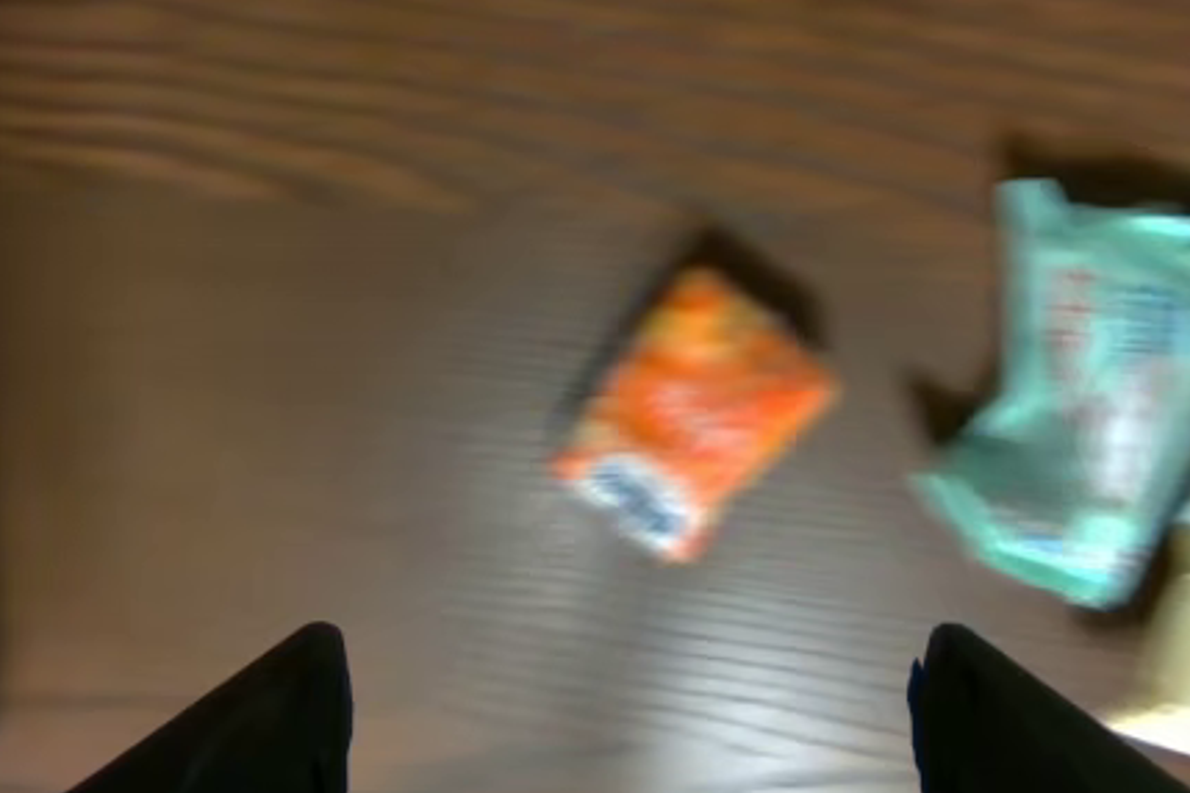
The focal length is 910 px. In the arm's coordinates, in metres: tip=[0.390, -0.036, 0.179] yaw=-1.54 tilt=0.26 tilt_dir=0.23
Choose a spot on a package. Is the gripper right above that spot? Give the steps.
Package: at (714, 395)
Going straight down, the gripper lands at: (650, 361)
Gap right in the picture ≈ 0.018 m
Gap up in the picture ≈ -0.008 m
Picture right, in the arm's axes = (cos(yaw), sin(yaw)) = (cos(-1.54), sin(-1.54)) = (0.031, -1.000)
Picture up, in the arm's axes = (-sin(yaw), cos(yaw)) = (1.000, 0.031)
Move = gap right × picture right + gap up × picture up = 0.018 × (0.031, -1.000) + (-0.008) × (1.000, 0.031) = (-0.007, -0.018) m
Target = tip + move = (0.390, -0.036) + (-0.007, -0.018) = (0.383, -0.054) m
Length of the move = √((-0.007)² + (-0.018)²) = 0.019 m
Lined up (within 0.02 m)? 0.019 < 0.02, so yes
